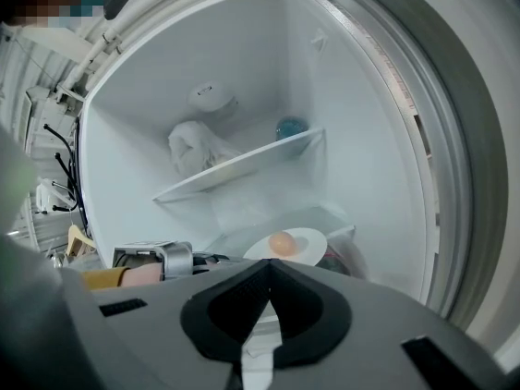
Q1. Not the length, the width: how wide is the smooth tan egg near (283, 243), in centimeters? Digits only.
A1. 4.8

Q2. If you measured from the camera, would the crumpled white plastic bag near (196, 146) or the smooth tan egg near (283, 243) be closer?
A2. smooth tan egg

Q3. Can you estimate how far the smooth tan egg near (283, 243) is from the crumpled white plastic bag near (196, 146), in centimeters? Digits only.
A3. 34.4

